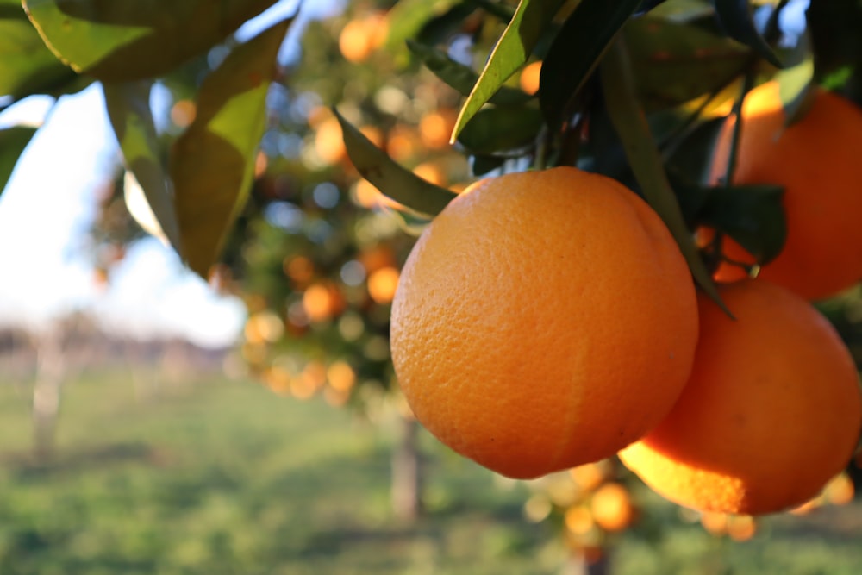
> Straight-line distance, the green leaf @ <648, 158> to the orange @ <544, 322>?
It comes to 6.2 centimetres.
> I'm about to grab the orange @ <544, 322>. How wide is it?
Around 7.9 centimetres across.
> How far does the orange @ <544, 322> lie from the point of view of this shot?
Looks like 27.2 centimetres.
